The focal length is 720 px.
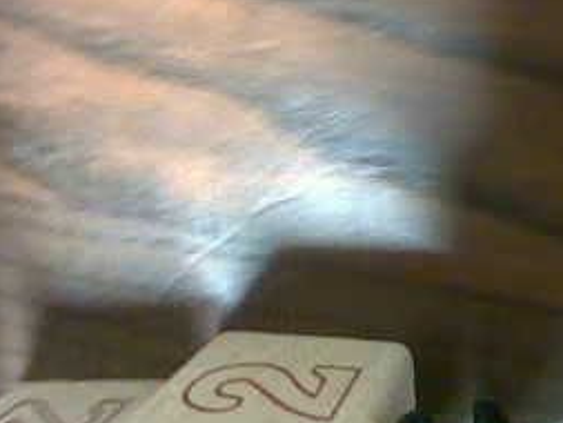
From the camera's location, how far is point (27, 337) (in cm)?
12.2

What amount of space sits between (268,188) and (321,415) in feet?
0.10

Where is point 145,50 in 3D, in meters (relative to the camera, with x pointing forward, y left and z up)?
(0.101, 0.017, 0.021)

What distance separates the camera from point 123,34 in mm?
101

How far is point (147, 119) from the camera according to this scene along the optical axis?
0.339 ft

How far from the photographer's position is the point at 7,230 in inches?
4.63

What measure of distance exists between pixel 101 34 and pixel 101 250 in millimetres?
31

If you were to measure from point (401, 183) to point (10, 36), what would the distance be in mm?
58

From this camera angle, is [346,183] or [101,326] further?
[101,326]

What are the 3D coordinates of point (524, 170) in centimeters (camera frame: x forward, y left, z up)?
(8.5, -3.0, 0.5)

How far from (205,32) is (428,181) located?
0.113 feet

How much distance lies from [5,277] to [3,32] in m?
0.04

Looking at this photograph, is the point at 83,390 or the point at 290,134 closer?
the point at 290,134

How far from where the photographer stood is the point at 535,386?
0.09 m

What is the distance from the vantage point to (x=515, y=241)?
88mm

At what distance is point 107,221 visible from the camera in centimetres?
11.0

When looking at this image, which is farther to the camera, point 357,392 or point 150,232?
point 150,232

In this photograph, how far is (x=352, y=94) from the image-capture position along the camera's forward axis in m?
0.09

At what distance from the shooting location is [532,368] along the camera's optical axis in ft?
0.30

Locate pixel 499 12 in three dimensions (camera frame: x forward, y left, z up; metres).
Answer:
(0.081, -0.026, 0.024)
